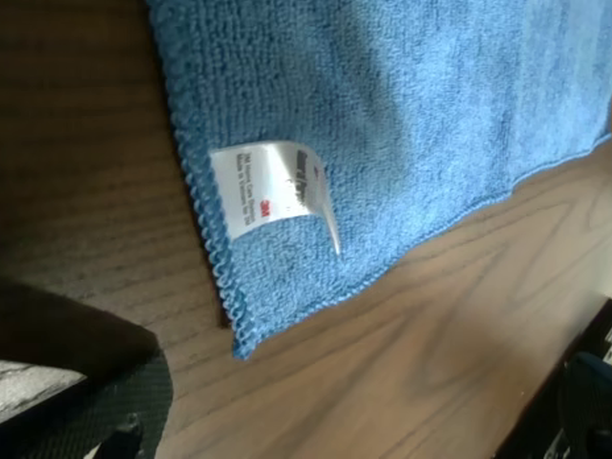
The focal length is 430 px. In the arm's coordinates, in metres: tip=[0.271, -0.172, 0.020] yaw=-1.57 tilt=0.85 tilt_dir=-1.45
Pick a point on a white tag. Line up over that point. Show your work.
White tag: pixel (271, 170)
Spot straight below the gripper: (272, 321)
Error right in the image ~ 0.003 m
Error up in the image ~ 0.040 m
Image right, in the arm's axes = (cos(yaw), sin(yaw)) = (cos(-1.57), sin(-1.57)) = (0.001, -1.000)
Image up, in the arm's axes = (-sin(yaw), cos(yaw)) = (1.000, 0.001)
Move = error right * image right + error up * image up = 0.003 * (0.001, -1.000) + 0.040 * (1.000, 0.001) = (0.040, -0.003) m
Goal = tip + move = (0.271, -0.172) + (0.040, -0.003) = (0.311, -0.175) m
Length of the move = sqrt(0.040**2 + (-0.003)**2) = 0.040 m
Lined up already (within 0.02 m)? 0.040 >= 0.02, so no
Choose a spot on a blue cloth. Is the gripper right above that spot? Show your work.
Blue cloth: pixel (441, 82)
Spot straight below the gripper: (272, 321)
Error right in the image ~ 0.075 m
Error up in the image ~ 0.058 m
Image right, in the arm's axes = (cos(yaw), sin(yaw)) = (cos(-1.57), sin(-1.57)) = (0.001, -1.000)
Image up, in the arm's axes = (-sin(yaw), cos(yaw)) = (1.000, 0.001)
Move = error right * image right + error up * image up = 0.075 * (0.001, -1.000) + 0.058 * (1.000, 0.001) = (0.058, -0.075) m
Goal = tip + move = (0.271, -0.172) + (0.058, -0.075) = (0.329, -0.247) m
Length of the move = sqrt(0.058**2 + (-0.075)**2) = 0.095 m
Lined up (within 0.02 m)? 0.095 >= 0.02, so no
